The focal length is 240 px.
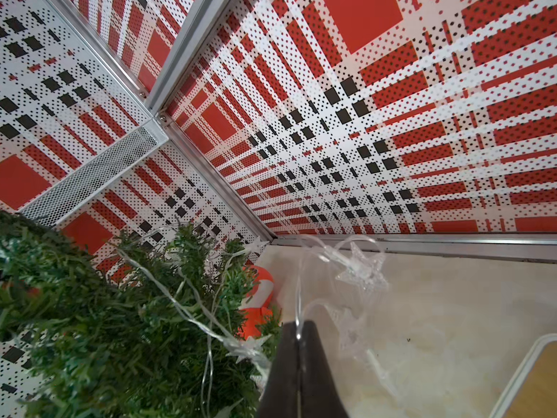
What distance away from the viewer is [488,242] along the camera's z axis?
341 millimetres

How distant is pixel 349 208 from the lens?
516 mm

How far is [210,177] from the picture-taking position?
0.694 metres

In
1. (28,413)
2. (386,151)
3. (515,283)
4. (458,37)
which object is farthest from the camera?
(386,151)

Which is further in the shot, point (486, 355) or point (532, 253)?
point (532, 253)

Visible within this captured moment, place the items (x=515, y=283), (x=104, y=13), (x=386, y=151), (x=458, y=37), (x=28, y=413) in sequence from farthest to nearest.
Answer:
(x=104, y=13) → (x=386, y=151) → (x=515, y=283) → (x=458, y=37) → (x=28, y=413)

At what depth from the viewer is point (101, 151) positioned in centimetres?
57.0

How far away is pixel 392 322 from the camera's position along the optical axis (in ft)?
1.120

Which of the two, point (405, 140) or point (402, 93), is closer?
point (402, 93)

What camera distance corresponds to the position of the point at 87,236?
1.784 ft

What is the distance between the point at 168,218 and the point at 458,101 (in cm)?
63.6

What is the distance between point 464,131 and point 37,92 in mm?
760

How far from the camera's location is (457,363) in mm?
262

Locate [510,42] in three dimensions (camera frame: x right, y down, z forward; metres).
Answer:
(0.224, -0.149, 0.212)

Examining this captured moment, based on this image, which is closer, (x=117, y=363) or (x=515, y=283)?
(x=117, y=363)

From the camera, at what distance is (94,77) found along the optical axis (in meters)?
0.571

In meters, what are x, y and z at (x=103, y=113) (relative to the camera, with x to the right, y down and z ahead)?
(-0.394, -0.203, 0.576)

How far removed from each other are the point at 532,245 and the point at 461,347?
0.169 m

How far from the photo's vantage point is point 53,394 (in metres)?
0.152

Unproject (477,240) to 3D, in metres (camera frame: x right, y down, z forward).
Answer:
(0.312, 0.046, 0.353)

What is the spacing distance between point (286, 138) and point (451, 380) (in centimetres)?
41.0

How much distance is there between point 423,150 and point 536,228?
190 millimetres

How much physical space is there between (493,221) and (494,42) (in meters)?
0.248
